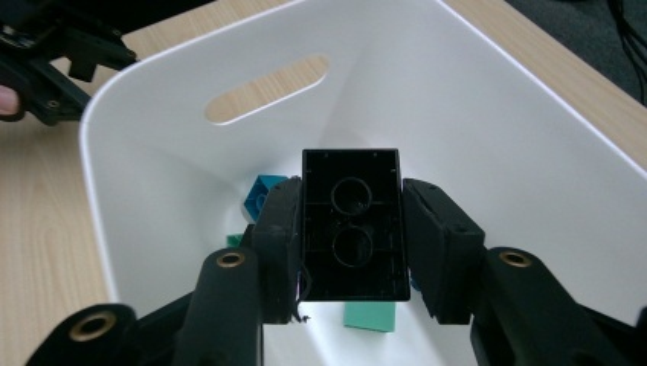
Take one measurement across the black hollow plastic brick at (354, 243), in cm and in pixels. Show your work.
Actual size ~ 5.0 cm
Endpoints: (354, 150), (354, 301)
Size in the image = 301 - 150 = 151 px
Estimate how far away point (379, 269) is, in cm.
9.6
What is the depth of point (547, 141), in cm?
15.0
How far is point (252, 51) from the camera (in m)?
0.177
